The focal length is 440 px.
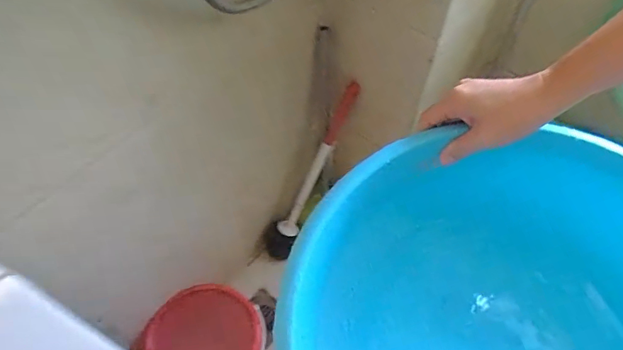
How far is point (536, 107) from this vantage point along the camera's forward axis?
0.389 meters

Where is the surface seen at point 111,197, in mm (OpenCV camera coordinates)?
(-268, 31, 585)

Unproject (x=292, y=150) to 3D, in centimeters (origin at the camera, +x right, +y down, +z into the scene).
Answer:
(-4.4, -5.6, 100.0)

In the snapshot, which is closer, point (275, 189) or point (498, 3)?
point (498, 3)

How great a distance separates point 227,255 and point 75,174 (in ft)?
1.774

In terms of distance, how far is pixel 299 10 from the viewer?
0.756 m

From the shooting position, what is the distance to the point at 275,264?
112.2cm

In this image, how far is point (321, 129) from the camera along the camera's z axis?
3.284ft

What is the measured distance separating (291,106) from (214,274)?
43.0 centimetres

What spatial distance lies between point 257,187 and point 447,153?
60.1 centimetres

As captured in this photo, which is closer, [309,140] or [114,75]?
[114,75]

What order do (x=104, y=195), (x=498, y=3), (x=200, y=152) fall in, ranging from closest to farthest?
(x=104, y=195), (x=200, y=152), (x=498, y=3)

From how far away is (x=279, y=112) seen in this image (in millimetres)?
924

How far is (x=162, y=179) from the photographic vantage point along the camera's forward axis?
2.204ft

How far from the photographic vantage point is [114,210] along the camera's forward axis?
605mm

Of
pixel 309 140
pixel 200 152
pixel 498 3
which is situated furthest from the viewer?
pixel 309 140

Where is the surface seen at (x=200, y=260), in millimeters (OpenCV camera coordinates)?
(-239, 184, 940)

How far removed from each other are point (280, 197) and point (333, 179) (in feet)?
0.447

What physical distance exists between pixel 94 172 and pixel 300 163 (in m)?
0.555

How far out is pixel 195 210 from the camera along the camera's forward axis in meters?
0.821

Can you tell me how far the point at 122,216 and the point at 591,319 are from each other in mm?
596

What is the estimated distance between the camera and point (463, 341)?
448 mm

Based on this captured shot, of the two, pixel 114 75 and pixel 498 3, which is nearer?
pixel 114 75
